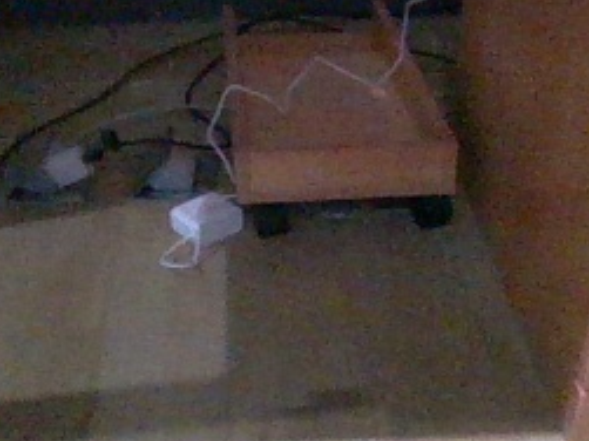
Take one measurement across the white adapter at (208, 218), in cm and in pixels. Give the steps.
Real size ≈ 7.1 cm
Edges: (180, 232), (235, 206)
Apparent size = √((235 − 180)² + (232 − 206)²) = 61 px
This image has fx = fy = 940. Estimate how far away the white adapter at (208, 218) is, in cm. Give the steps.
Depth = focal length × real size ÷ apparent size = 940 × 7.1 ÷ 61 = 109.4 cm
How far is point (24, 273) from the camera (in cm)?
102.6
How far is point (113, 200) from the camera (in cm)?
114.4
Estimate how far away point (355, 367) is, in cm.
89.5
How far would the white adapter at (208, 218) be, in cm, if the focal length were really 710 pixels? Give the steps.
Depth = focal length × real size ÷ apparent size = 710 × 7.1 ÷ 61 = 82.6 cm
